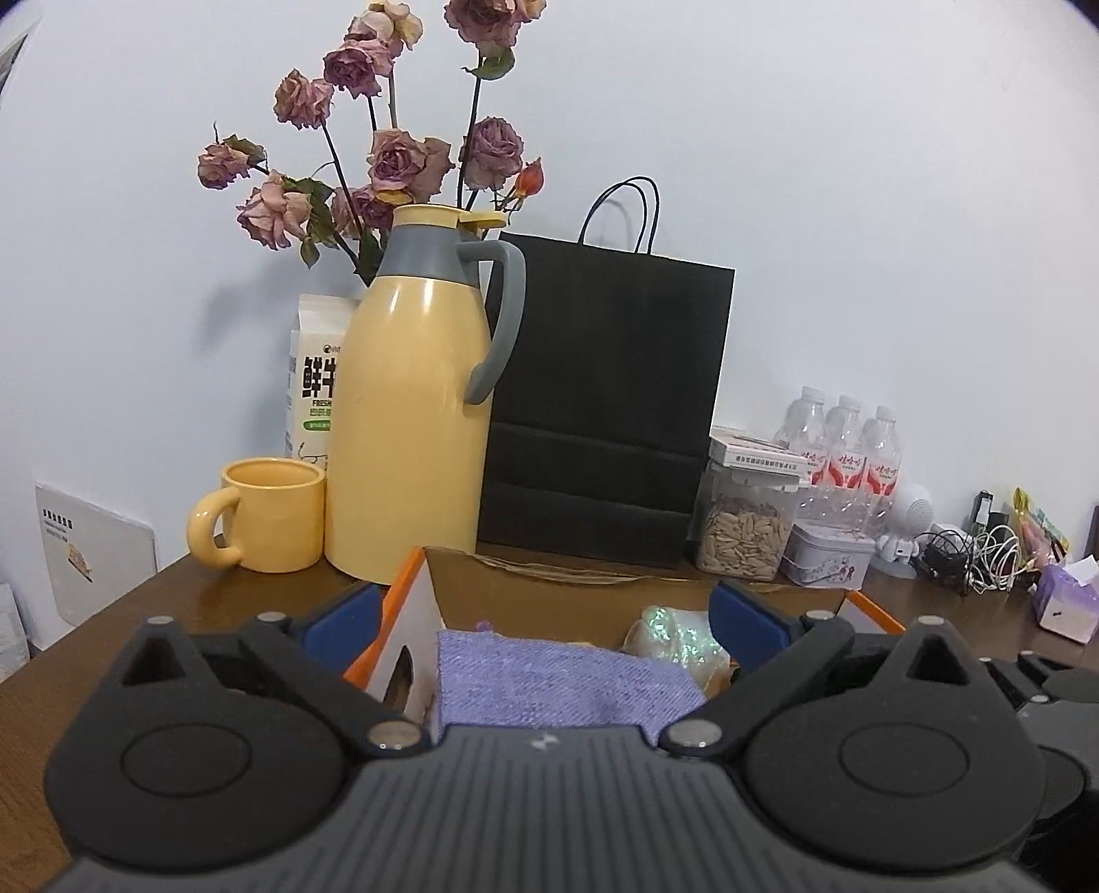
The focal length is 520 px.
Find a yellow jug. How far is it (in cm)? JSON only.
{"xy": [421, 367], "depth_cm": 37.7}
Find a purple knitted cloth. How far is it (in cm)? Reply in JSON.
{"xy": [494, 680], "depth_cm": 20.0}
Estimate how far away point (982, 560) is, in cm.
57.3
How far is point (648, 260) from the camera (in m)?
0.498
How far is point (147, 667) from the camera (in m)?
0.067
